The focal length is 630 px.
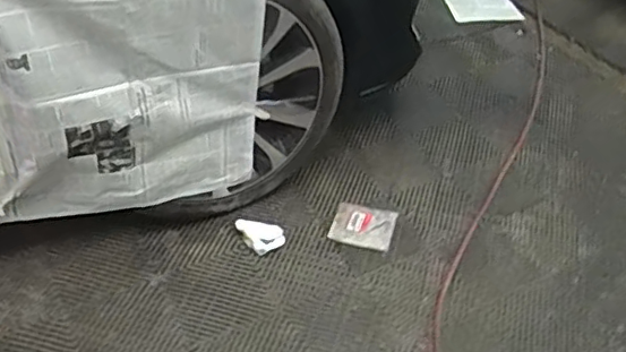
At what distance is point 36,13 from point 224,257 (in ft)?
2.15

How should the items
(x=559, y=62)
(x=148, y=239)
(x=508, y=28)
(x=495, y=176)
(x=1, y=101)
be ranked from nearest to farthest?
1. (x=1, y=101)
2. (x=148, y=239)
3. (x=495, y=176)
4. (x=559, y=62)
5. (x=508, y=28)

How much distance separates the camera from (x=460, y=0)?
2381 mm

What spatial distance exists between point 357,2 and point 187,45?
420mm

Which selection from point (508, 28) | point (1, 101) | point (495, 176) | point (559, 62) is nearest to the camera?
point (1, 101)

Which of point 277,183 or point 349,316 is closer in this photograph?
point 349,316

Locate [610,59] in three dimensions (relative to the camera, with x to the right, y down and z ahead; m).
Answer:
(1.041, -0.406, 2.176)

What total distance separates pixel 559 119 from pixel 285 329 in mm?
1140

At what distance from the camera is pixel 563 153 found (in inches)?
71.12

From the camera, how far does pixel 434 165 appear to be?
1.73 m

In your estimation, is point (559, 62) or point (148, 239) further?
point (559, 62)

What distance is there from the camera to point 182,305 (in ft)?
4.55

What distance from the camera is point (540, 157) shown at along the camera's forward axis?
177.9cm

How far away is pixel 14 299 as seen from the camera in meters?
1.37

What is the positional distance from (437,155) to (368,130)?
20.9 cm

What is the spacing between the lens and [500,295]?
141.8 centimetres

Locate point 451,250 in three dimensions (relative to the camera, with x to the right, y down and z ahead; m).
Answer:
(0.338, 0.183, 1.516)

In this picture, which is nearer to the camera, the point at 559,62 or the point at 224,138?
the point at 224,138

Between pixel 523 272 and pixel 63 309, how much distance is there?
1.03 meters

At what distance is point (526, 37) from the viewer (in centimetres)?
227.3

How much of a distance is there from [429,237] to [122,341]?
2.429 feet

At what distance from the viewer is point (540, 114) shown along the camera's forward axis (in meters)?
1.97

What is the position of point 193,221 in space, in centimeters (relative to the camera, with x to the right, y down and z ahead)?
(-28.3, 11.1, 153.9)
